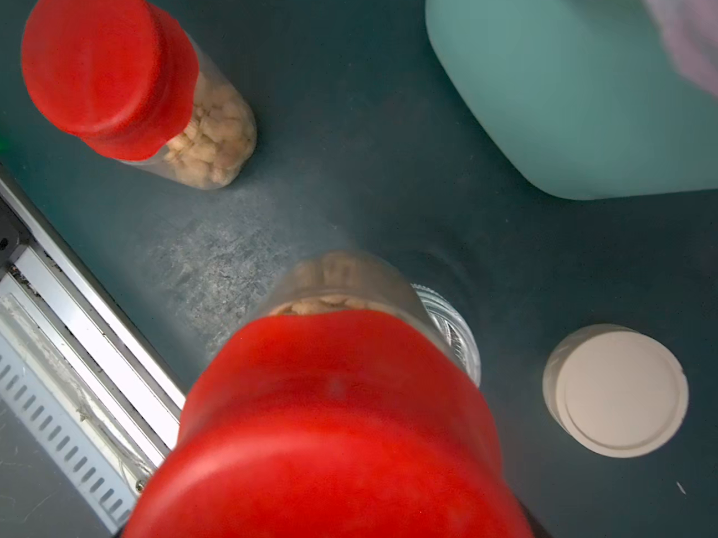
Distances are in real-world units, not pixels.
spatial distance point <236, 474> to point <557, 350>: 27 cm
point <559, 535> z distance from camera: 28 cm
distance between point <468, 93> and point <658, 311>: 19 cm
